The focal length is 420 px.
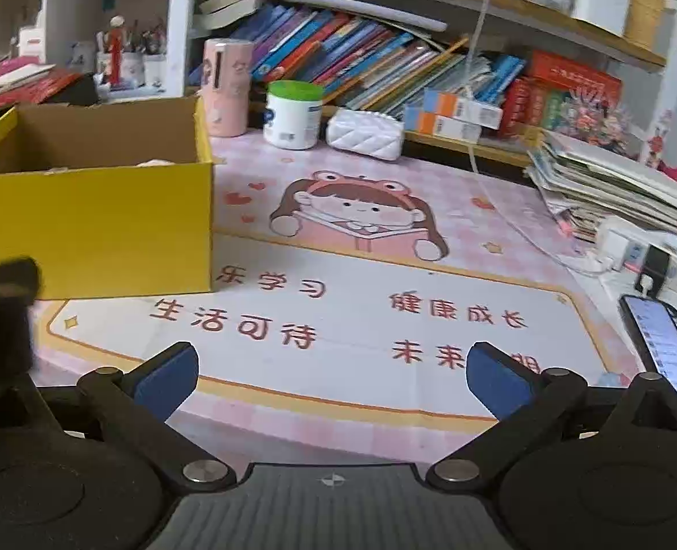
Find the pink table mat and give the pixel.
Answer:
(374,322)

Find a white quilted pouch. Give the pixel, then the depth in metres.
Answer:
(366,133), 0.671 metres

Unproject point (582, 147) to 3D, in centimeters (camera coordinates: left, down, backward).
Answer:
(-40.1, -20.1, -59.8)

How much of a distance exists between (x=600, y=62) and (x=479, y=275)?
2.679ft

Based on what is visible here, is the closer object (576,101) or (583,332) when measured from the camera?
(583,332)

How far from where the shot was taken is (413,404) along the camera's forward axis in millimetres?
301

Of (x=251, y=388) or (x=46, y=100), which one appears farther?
(x=46, y=100)

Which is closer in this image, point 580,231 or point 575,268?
point 575,268

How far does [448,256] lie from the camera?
482 mm

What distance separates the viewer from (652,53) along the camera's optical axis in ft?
1.890

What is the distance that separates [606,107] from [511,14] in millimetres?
274

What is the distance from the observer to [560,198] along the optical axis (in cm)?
58.7

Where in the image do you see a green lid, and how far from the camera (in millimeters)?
(296, 90), 627 millimeters

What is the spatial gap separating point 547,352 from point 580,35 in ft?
2.266

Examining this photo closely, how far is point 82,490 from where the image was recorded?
0.047 m

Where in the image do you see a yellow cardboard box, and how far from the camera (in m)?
(82, 236), 0.287 m

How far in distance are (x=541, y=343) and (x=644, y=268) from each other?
8.83 inches

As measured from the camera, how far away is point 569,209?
1.921 feet

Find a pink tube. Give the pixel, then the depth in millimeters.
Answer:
[228, 87], 638 millimeters

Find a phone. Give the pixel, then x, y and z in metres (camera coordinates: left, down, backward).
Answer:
(664, 348), at (-0.344, 0.085, -0.352)

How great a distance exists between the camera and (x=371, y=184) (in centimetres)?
61.1

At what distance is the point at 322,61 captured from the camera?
2.477 feet

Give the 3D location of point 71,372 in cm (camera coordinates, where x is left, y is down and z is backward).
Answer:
(19.3, 7.5, -26.2)
